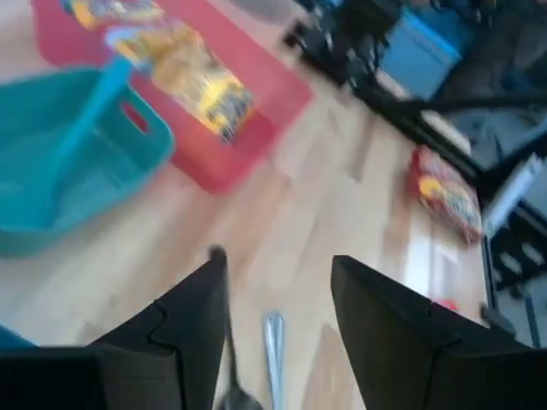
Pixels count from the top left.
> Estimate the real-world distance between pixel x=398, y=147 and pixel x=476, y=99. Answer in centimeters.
13.8 cm.
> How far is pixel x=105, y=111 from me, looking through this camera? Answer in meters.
0.311 m.
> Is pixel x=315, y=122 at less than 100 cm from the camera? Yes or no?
Yes.
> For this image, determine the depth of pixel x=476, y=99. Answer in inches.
24.0 in.
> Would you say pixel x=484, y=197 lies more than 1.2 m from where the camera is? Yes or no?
No.
